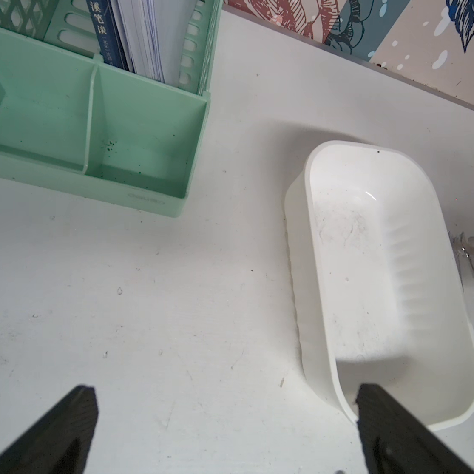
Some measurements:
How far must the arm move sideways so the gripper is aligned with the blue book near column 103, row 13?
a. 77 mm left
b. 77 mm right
a

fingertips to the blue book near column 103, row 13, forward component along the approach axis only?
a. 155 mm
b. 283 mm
a

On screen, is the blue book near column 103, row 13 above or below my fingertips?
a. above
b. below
a

